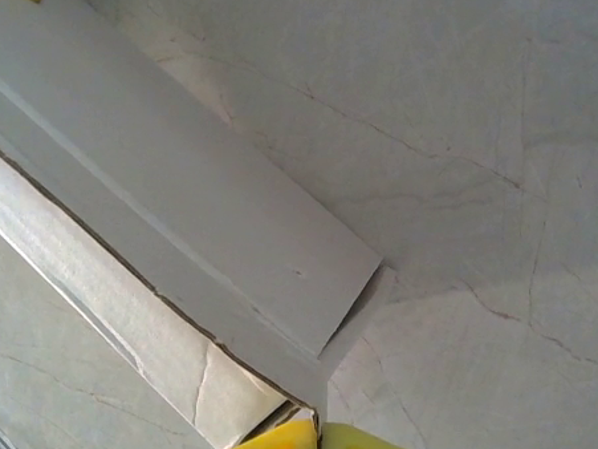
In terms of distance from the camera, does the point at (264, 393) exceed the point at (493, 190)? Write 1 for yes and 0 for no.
0
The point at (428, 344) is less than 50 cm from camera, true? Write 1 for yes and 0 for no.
1
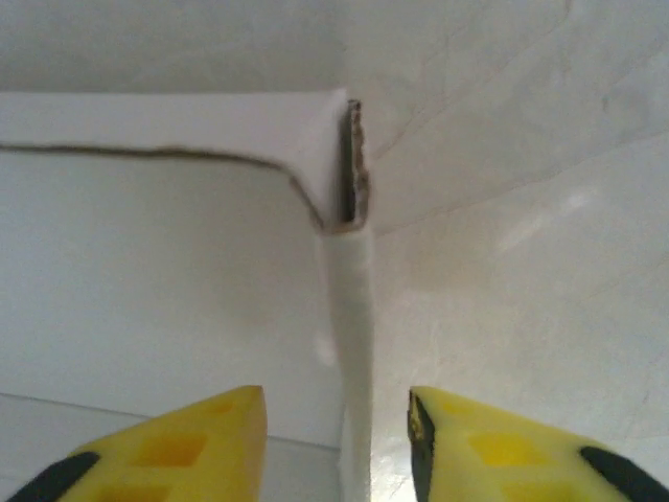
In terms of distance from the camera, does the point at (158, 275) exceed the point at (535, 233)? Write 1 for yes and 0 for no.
1
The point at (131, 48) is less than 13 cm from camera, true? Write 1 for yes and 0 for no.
1
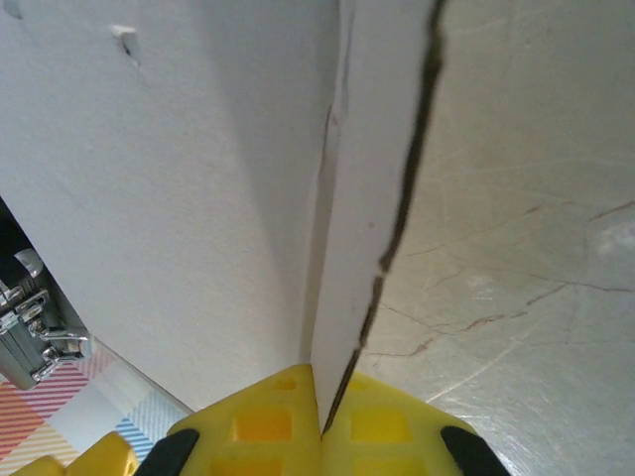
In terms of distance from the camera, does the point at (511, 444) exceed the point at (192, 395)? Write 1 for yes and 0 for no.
0
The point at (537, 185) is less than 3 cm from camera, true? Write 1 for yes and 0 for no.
0
